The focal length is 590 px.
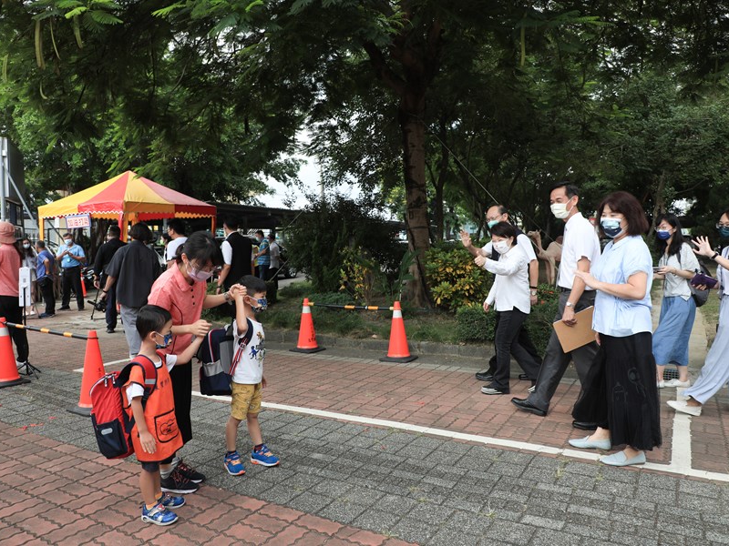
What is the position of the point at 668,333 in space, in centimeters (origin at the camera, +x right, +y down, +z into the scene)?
(319, 64, 613)

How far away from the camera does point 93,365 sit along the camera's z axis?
5661 mm

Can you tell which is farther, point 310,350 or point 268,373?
point 310,350

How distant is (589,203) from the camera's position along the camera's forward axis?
26.8 meters

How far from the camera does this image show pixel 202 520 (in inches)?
138

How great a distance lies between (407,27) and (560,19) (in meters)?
2.44

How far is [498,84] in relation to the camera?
11.1 metres

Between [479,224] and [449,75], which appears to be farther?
[479,224]

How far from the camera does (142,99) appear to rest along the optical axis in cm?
998

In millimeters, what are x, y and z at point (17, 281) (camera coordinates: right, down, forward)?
(-4369, 109, 7418)

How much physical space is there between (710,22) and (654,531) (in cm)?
797

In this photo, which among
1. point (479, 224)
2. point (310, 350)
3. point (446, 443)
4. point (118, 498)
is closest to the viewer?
point (118, 498)

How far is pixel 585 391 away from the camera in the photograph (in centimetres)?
459

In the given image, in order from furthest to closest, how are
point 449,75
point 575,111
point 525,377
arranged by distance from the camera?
point 575,111, point 449,75, point 525,377

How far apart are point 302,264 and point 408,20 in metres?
6.27

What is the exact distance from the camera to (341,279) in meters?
11.7

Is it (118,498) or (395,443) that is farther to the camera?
(395,443)

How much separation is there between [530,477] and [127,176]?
11.4m

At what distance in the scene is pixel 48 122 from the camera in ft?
29.2

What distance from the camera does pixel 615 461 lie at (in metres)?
4.15

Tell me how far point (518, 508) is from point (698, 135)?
68.1ft

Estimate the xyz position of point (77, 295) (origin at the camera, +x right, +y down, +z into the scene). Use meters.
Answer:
(-6.77, 0.53, 13.86)

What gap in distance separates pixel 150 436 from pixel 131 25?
22.0 feet
